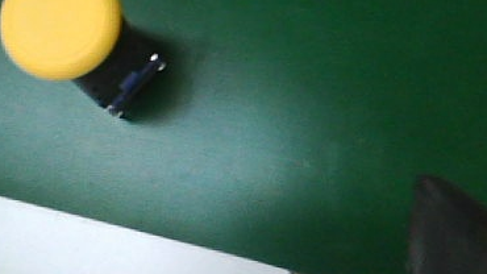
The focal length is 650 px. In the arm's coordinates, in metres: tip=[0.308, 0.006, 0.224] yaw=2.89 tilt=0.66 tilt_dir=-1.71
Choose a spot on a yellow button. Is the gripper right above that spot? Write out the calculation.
Yellow button: at (61, 8)
Spot straight below the gripper: (240, 246)
Gap right in the picture ~ -0.045 m
Gap up in the picture ~ 0.066 m
Picture right, in the arm's axes = (cos(yaw), sin(yaw)) = (cos(2.89), sin(2.89)) = (-0.969, 0.249)
Picture up, in the arm's axes = (-sin(yaw), cos(yaw)) = (-0.249, -0.969)
Move = gap right * picture right + gap up * picture up = -0.045 * (-0.969, 0.249) + 0.066 * (-0.249, -0.969) = (0.027, -0.075) m
New position = tip + move = (0.308, 0.006) + (0.027, -0.075) = (0.335, -0.069) m
Length of the move = sqrt(0.027**2 + (-0.075)**2) = 0.080 m
Lined up (within 0.02 m)? 0.080 >= 0.02, so no
